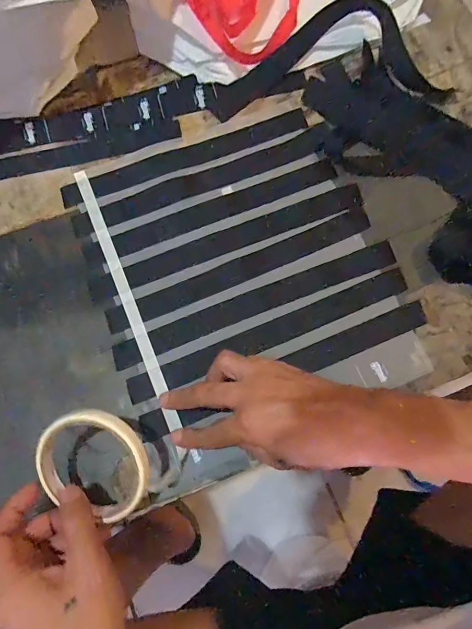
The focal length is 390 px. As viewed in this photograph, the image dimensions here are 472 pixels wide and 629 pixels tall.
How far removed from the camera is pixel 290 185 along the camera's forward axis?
0.428 meters

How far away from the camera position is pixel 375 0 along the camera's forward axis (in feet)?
1.399

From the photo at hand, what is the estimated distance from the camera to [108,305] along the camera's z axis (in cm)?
38.0

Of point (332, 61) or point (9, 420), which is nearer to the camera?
point (9, 420)

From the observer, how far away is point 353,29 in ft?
1.450

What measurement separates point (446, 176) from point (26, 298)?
0.447 m

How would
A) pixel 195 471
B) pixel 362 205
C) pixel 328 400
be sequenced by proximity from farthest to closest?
pixel 362 205, pixel 195 471, pixel 328 400

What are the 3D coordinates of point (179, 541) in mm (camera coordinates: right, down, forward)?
(-93, 375, 614)

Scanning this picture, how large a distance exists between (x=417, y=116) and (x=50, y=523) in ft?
1.724

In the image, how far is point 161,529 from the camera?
0.603 m

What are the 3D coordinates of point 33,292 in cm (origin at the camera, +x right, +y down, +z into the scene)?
(-20.0, -2.1, 37.7)

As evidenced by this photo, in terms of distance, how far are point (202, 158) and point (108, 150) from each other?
0.101m

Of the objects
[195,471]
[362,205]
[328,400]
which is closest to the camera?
[328,400]

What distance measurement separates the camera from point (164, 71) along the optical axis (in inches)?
17.72

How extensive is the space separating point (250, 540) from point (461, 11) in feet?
2.721

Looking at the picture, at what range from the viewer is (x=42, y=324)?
0.368 m

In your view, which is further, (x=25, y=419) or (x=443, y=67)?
(x=443, y=67)

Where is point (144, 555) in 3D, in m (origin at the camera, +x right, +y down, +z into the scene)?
(-0.139, 0.369, 0.566)

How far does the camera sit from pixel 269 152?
438 millimetres

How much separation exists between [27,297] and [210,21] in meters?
0.342

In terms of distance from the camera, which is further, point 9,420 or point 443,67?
point 443,67

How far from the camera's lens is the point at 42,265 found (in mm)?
387

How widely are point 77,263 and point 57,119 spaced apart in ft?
0.547
